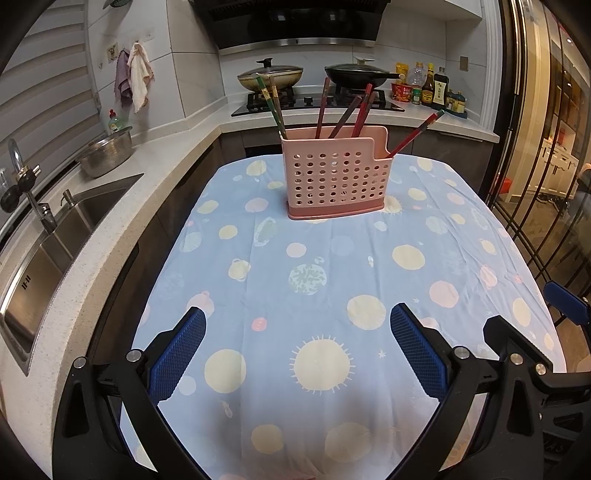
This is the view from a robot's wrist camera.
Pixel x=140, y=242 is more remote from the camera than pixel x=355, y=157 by 5.2 cm.
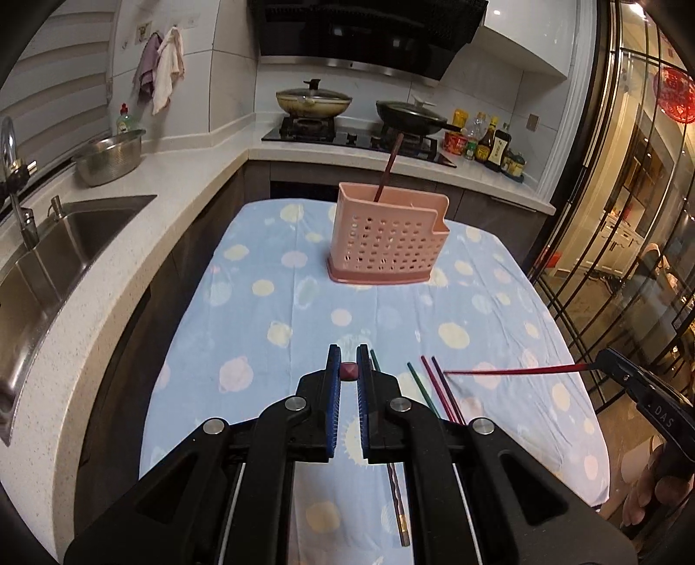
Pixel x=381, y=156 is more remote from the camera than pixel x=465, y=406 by 55.6 cm.
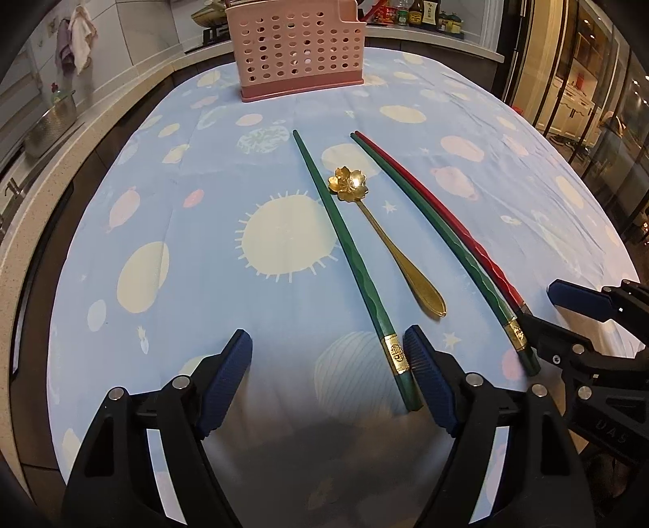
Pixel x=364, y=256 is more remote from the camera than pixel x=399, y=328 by 2.3 cm.
